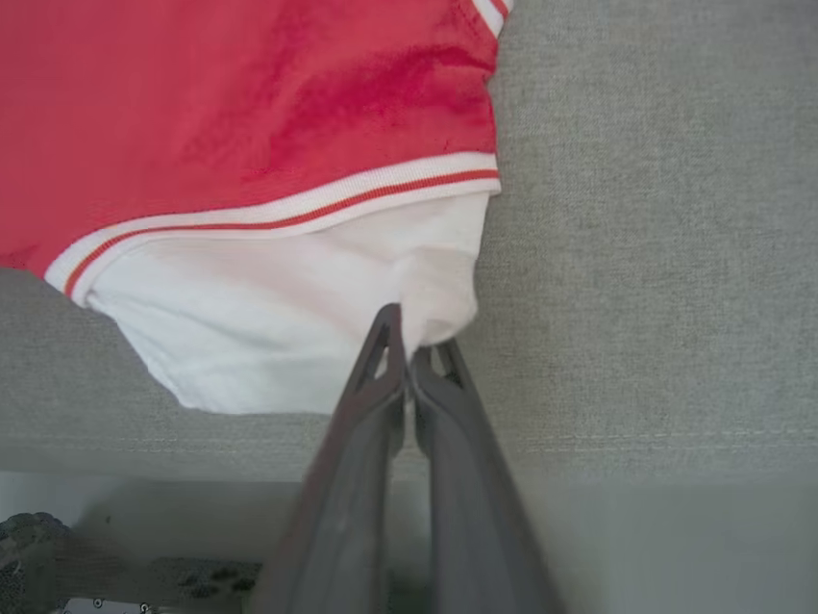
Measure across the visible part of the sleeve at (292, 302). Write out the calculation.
True size ≈ 6.8 cm
Edge pixels: (282, 236), (309, 413)
Size in pixels = √((309 − 282)² + (413 − 236)²) = 179 px
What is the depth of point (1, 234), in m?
0.197
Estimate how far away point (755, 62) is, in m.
0.176
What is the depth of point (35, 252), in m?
0.193
